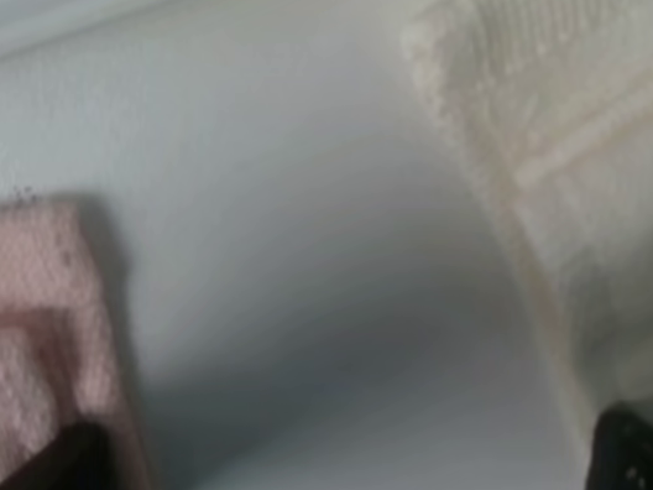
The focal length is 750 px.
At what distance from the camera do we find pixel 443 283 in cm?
11.1

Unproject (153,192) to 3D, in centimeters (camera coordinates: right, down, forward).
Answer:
(-2.4, -0.7, 10.3)

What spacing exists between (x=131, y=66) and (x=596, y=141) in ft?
0.207

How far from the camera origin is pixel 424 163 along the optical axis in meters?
0.105

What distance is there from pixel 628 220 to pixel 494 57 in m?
0.031

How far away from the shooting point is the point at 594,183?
107mm

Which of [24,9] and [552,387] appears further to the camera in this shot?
[552,387]

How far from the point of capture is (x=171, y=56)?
97mm

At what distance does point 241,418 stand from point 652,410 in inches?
2.51

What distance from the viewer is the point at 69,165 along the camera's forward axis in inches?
3.96

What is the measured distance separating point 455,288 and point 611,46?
0.128ft

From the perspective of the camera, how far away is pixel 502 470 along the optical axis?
0.408 feet

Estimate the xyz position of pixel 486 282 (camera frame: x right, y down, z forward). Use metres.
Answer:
(0.024, 0.006, 0.112)

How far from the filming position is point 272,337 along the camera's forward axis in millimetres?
112

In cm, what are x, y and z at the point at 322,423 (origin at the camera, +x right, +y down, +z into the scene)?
(-0.1, 2.8, 11.8)

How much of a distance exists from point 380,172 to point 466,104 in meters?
0.015

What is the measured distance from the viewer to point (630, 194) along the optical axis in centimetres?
10.8

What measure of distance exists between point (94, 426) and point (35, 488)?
0.022 meters

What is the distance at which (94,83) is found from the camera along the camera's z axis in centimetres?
9.7
